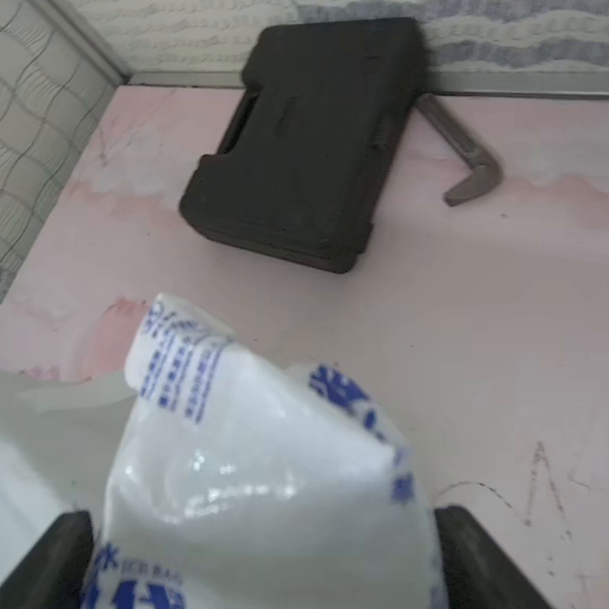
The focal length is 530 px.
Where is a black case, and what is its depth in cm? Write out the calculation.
Location: (282, 197)
Edges: (262, 252), (348, 22)
Span in pixels = sqrt((348 - 262)**2 + (252 - 22)**2) = 246 px
Actual span ~ 23.3 cm
Distance = focal length * actual span / span in pixels = 530 * 23.3 / 246 = 50.2 cm
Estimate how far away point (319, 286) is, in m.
0.490
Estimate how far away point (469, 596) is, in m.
0.077
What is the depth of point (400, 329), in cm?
43.5
